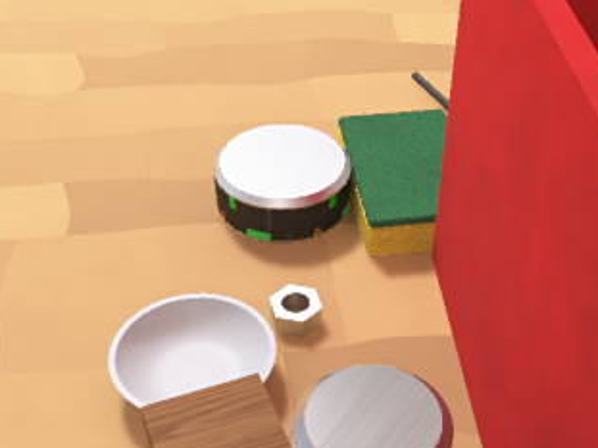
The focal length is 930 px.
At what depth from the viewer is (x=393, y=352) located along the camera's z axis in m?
0.50

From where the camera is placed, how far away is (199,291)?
21.20 inches

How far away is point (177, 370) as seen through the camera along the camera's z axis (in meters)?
0.49

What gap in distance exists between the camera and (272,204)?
1.796 ft

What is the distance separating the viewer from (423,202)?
1.811 ft

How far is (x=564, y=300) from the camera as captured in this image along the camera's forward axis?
317 mm

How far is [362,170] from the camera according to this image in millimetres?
577

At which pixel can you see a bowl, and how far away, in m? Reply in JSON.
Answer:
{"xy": [189, 347], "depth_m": 0.500}

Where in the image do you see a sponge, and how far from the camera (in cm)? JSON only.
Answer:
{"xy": [395, 177], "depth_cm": 57.1}
